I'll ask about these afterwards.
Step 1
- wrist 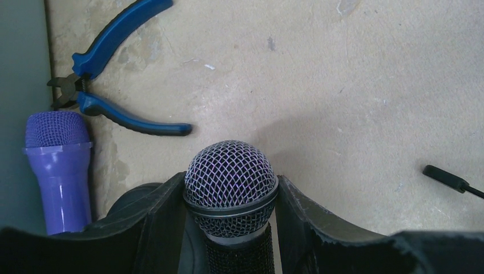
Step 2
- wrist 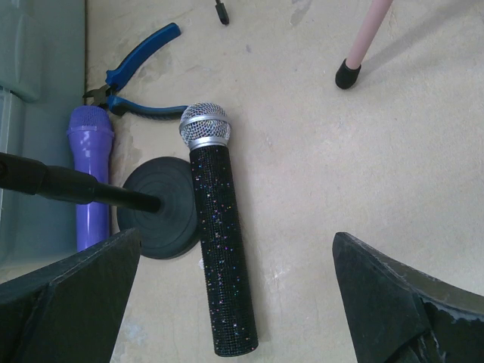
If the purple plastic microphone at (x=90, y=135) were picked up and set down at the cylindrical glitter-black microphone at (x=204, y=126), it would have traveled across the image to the right.
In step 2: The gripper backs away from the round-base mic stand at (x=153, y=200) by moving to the right.
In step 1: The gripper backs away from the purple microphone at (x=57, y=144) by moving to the right.
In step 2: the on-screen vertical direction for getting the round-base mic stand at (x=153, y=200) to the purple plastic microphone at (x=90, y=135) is up
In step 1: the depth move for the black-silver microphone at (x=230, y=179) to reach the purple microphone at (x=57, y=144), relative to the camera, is farther
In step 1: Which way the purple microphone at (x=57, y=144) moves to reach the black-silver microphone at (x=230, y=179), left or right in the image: right.
